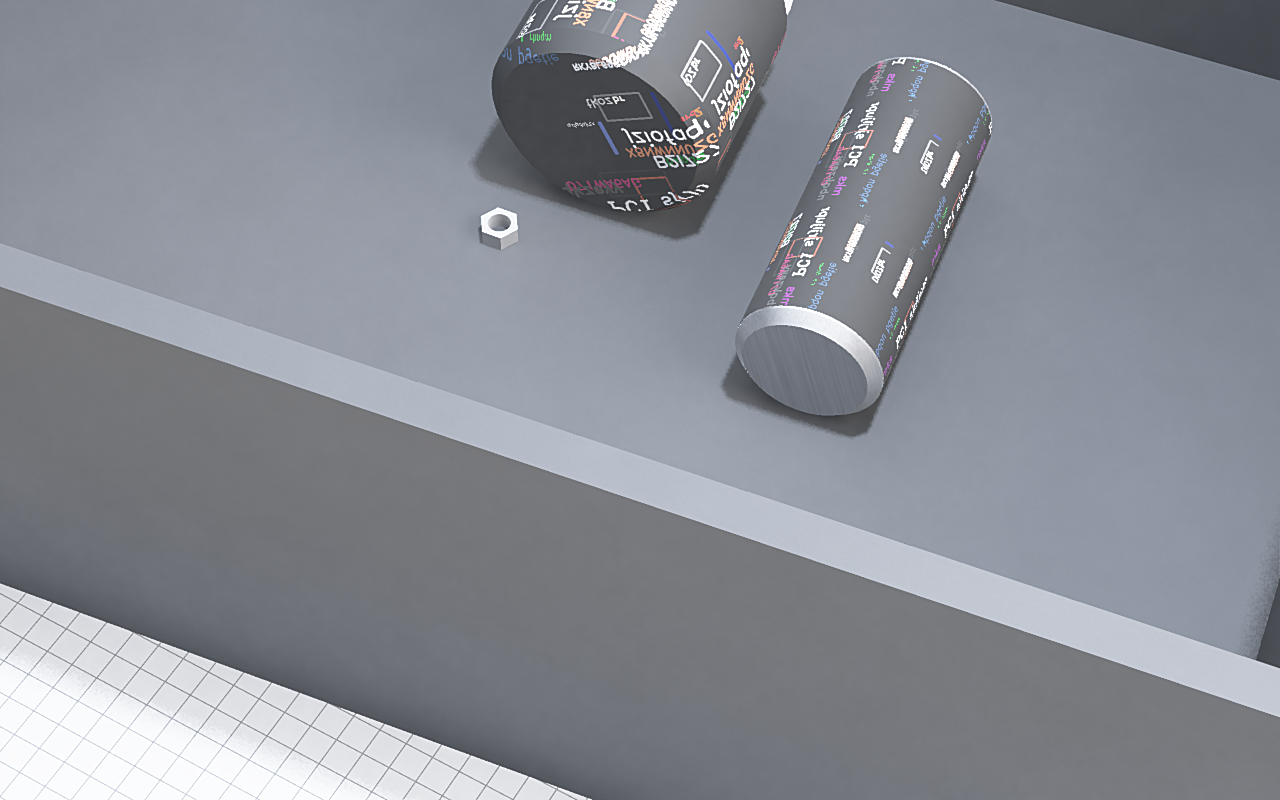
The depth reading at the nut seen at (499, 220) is 922mm.
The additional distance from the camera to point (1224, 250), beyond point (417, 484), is 239mm.
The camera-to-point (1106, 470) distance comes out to 862mm.
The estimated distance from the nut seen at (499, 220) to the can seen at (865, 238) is 145mm.
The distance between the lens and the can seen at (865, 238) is 854mm.
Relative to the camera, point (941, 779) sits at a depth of 696mm.
